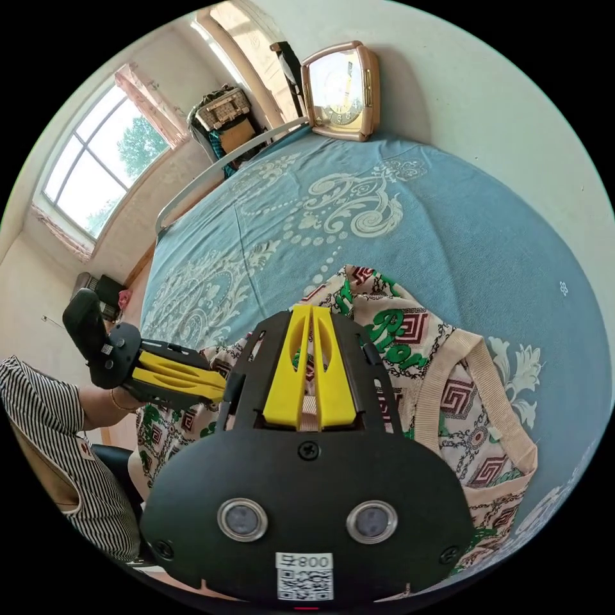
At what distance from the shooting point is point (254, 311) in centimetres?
31.7

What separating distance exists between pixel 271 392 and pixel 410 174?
50.1 cm

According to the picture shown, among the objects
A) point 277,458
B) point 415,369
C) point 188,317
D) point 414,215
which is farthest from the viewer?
point 188,317

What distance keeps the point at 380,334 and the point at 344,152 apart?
1.989 feet

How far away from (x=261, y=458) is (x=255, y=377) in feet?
0.112

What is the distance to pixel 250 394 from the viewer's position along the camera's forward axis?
6.4cm

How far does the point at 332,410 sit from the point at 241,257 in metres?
0.406

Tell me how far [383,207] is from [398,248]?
0.114 meters

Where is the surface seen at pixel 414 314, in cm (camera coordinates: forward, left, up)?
(20.3, -13.2, -0.2)

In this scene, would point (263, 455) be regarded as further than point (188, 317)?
No

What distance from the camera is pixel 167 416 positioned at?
0.957 ft

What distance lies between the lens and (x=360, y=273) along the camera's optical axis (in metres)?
0.248

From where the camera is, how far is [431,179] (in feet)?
0.925

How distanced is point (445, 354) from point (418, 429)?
0.092 metres

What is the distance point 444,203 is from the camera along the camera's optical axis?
251 millimetres

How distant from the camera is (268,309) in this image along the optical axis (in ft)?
1.003

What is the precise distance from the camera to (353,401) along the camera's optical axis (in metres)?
0.064

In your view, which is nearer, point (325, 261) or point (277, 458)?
point (277, 458)

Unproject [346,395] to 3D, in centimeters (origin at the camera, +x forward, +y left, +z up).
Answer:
(6.6, -1.5, -3.3)

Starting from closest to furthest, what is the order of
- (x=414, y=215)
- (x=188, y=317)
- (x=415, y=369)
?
(x=415, y=369) → (x=414, y=215) → (x=188, y=317)

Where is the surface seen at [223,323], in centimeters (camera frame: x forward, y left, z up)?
(33.4, 16.9, -2.1)

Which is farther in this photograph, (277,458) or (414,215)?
(414,215)

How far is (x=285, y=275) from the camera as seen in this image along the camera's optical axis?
0.321 m
